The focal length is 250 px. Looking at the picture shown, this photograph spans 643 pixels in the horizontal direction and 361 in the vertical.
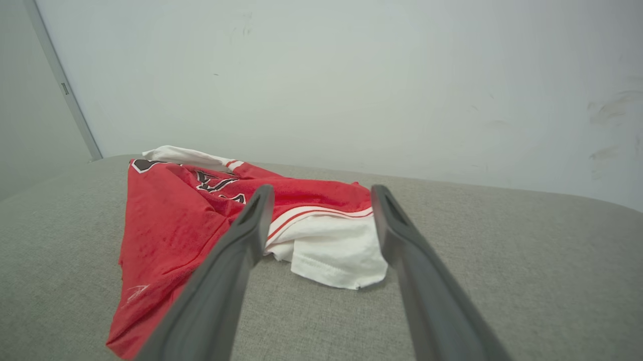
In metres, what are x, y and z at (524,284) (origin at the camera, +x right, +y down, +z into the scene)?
(0.190, 0.099, 0.220)

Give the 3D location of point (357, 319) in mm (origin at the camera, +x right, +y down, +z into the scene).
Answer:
(30, 115, 197)

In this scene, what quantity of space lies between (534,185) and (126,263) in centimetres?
71.1

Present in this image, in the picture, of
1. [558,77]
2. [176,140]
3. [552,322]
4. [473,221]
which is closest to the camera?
[552,322]

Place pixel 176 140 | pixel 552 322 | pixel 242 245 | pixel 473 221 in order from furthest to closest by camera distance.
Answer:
1. pixel 176 140
2. pixel 473 221
3. pixel 552 322
4. pixel 242 245

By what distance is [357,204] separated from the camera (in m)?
0.283

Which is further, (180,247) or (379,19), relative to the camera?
(379,19)

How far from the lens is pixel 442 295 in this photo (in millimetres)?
64

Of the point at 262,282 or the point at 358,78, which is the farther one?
the point at 358,78

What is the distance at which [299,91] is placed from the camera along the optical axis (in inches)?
22.31

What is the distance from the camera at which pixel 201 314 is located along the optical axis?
2.23 inches

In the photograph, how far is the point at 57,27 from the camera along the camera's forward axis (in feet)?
2.229

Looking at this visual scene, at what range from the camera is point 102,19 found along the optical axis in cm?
62.7

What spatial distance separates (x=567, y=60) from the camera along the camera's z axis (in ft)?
1.351

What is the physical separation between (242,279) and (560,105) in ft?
2.065

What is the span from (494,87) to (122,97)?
0.984 metres

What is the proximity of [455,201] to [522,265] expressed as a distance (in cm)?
12.2

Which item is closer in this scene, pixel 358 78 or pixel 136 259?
pixel 136 259

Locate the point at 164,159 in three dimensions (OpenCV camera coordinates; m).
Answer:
(-0.201, -0.024, 0.310)

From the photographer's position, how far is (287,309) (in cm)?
20.6

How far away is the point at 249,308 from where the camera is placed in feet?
0.684

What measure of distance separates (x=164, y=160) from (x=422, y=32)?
0.490 metres

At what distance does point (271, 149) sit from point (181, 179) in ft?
1.259
